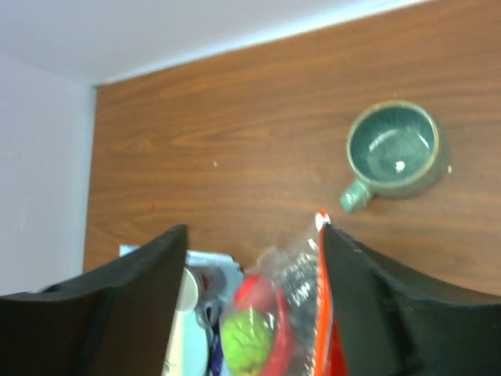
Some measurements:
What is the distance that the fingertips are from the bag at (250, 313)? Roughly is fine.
10 inches
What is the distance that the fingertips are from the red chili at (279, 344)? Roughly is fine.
10 inches
